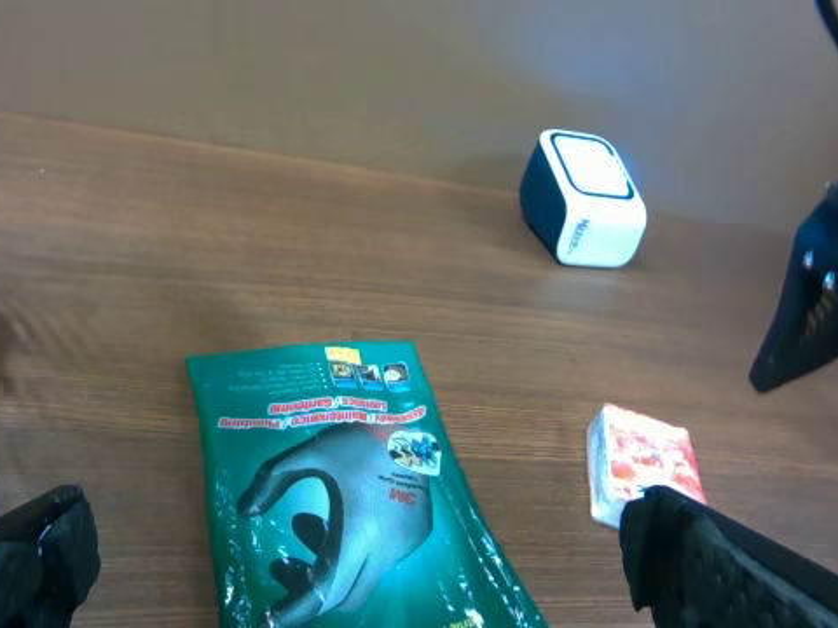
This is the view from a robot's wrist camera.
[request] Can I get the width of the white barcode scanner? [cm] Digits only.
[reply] 11.5
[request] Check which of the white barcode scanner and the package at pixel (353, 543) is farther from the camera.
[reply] white barcode scanner
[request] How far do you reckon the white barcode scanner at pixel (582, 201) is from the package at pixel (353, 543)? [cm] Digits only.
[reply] 38.3
